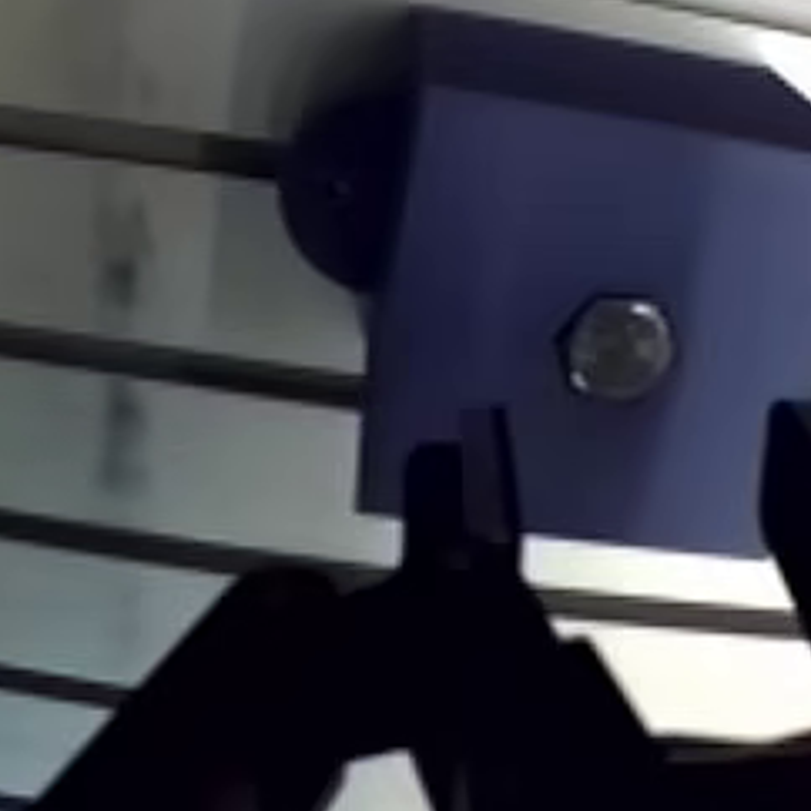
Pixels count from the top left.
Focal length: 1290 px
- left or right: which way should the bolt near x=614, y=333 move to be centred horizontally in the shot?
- Left.
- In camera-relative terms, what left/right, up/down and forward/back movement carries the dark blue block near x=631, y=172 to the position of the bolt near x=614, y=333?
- 0.1 centimetres left; 2.4 centimetres down; 0.9 centimetres forward.
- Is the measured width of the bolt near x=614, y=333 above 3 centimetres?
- No.
